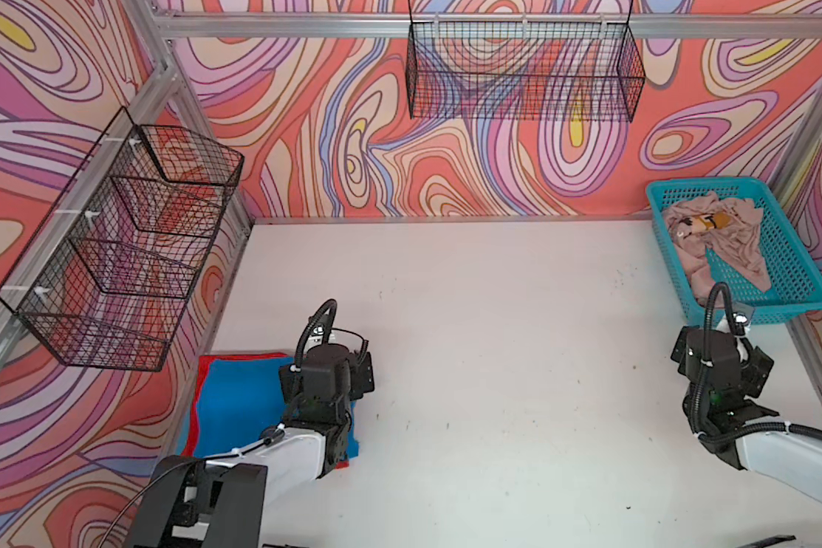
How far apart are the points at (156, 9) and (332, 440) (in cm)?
76.4
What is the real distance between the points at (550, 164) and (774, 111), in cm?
45.6
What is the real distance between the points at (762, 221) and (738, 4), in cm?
44.3
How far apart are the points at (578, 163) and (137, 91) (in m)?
0.835
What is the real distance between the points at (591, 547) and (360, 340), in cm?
46.8
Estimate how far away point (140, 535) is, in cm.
43.8
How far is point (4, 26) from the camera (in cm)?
64.6
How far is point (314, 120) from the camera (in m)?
1.093
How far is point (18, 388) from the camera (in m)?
0.659
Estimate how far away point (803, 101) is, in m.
1.066
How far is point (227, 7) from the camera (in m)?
0.925
